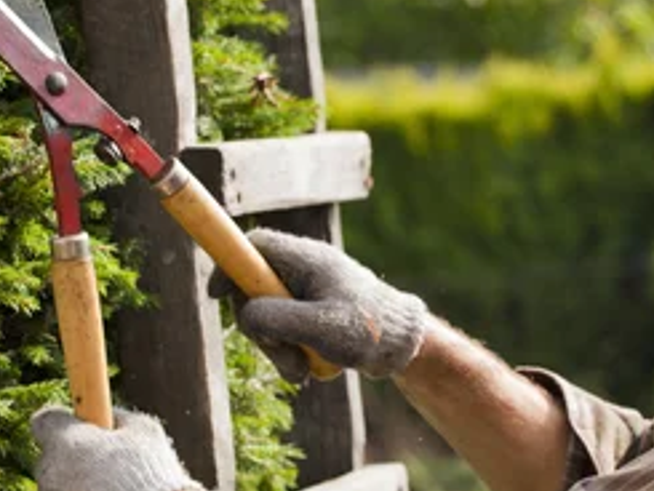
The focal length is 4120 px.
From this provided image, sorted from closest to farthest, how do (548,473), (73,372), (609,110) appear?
(73,372)
(548,473)
(609,110)

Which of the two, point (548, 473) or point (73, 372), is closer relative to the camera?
point (73, 372)

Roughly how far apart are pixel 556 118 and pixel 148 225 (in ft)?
44.1

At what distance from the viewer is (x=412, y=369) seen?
5.81 meters

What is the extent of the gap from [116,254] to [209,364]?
205 mm

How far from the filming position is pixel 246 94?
6361 millimetres

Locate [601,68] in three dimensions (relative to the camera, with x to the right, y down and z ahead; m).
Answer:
(1.27, -0.82, 19.08)

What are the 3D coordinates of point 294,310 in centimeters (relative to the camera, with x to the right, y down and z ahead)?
(-4, 8, 523)

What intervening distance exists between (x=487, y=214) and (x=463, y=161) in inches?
10.7

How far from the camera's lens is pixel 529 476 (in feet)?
19.7

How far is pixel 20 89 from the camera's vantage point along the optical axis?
5663mm

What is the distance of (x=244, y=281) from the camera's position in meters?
5.32

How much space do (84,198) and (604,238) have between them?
1373 cm

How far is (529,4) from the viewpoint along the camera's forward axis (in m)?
22.3

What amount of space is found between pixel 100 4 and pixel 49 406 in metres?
0.96

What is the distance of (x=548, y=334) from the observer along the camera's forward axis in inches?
762

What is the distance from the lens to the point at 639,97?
19053 mm

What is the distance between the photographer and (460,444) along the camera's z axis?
606cm

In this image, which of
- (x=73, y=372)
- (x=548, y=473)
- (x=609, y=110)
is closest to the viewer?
(x=73, y=372)

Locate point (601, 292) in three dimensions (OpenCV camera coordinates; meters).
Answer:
(1.29, 0.22, 19.38)

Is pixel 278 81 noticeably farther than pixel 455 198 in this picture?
No

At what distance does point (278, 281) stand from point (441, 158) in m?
13.7

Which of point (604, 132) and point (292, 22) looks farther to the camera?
point (604, 132)
